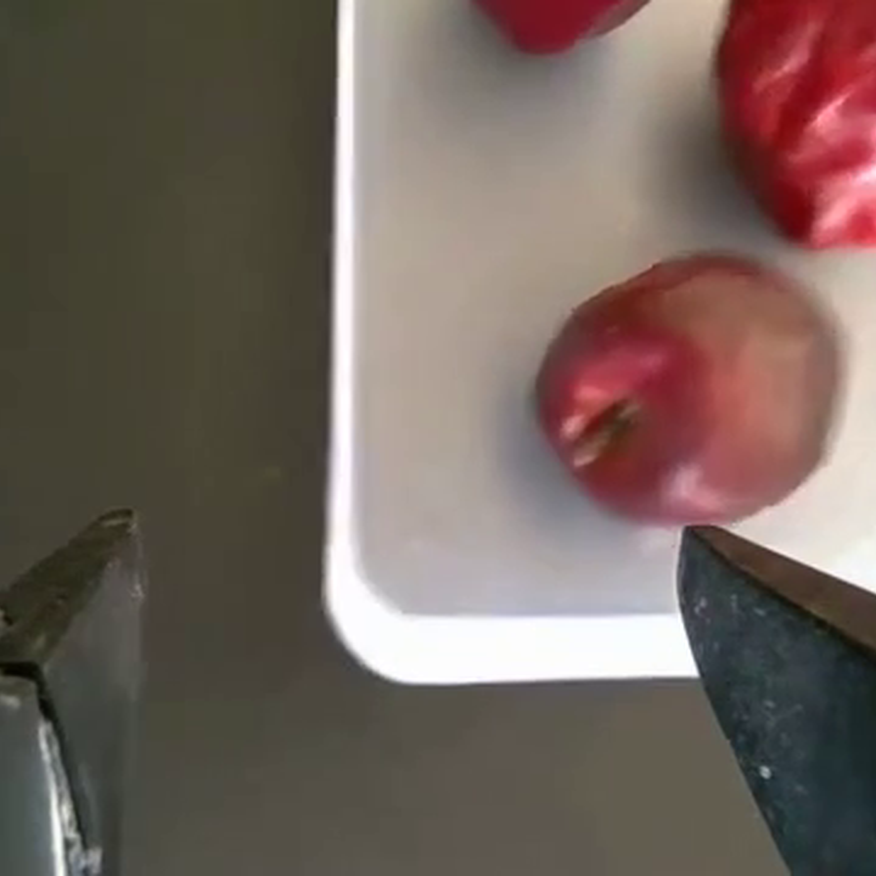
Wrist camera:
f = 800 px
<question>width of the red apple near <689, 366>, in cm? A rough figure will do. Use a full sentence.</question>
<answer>From the image, the width of the red apple near <689, 366> is estimated at 7 centimeters.</answer>
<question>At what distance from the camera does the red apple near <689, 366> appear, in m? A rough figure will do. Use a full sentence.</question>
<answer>The z-distance from the camera to the red apple near <689, 366> is 0.18 meters.</answer>
